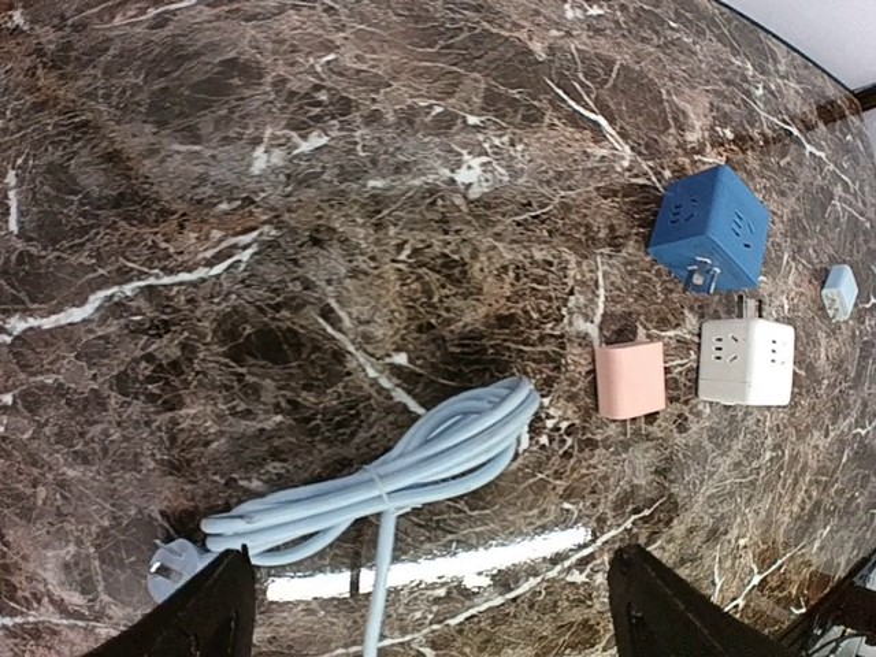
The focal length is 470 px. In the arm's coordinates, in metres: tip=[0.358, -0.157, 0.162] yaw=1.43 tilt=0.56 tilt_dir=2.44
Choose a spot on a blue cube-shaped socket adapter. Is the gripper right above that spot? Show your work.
Blue cube-shaped socket adapter: at (709, 233)
Going straight down, the gripper lands at: (344, 451)
Error right in the picture ~ 0.199 m
Error up in the picture ~ 0.114 m
Picture right, in the arm's axes = (cos(yaw), sin(yaw)) = (cos(1.43), sin(1.43)) = (0.140, 0.990)
Picture up, in the arm's axes = (-sin(yaw), cos(yaw)) = (-0.990, 0.140)
Move = error right * picture right + error up * picture up = 0.199 * (0.140, 0.990) + 0.114 * (-0.990, 0.140) = (-0.085, 0.213) m
Goal = tip + move = (0.358, -0.157) + (-0.085, 0.213) = (0.273, 0.056) m
Length of the move = sqrt((-0.085)**2 + 0.213**2) = 0.229 m
Lined up (within 0.02 m)? 0.229 >= 0.02, so no
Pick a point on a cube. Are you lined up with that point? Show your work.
Cube: at (631, 379)
Going straight down, the gripper lands at: (344, 451)
Error right in the picture ~ 0.159 m
Error up in the picture ~ 0.031 m
Picture right, in the arm's axes = (cos(yaw), sin(yaw)) = (cos(1.43), sin(1.43)) = (0.140, 0.990)
Picture up, in the arm's axes = (-sin(yaw), cos(yaw)) = (-0.990, 0.140)
Move = error right * picture right + error up * picture up = 0.159 * (0.140, 0.990) + 0.031 * (-0.990, 0.140) = (-0.008, 0.162) m
Goal = tip + move = (0.358, -0.157) + (-0.008, 0.162) = (0.350, 0.005) m
Length of the move = sqrt((-0.008)**2 + 0.162**2) = 0.162 m
Lined up (within 0.02 m)? 0.162 >= 0.02, so no
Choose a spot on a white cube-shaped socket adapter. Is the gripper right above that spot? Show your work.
White cube-shaped socket adapter: at (746, 355)
Going straight down, the gripper lands at: (344, 451)
Error right in the picture ~ 0.246 m
Error up in the picture ~ 0.042 m
Picture right, in the arm's axes = (cos(yaw), sin(yaw)) = (cos(1.43), sin(1.43)) = (0.140, 0.990)
Picture up, in the arm's axes = (-sin(yaw), cos(yaw)) = (-0.990, 0.140)
Move = error right * picture right + error up * picture up = 0.246 * (0.140, 0.990) + 0.042 * (-0.990, 0.140) = (-0.007, 0.249) m
Goal = tip + move = (0.358, -0.157) + (-0.007, 0.249) = (0.351, 0.092) m
Length of the move = sqrt((-0.007)**2 + 0.249**2) = 0.249 m
Lined up (within 0.02 m)? 0.249 >= 0.02, so no
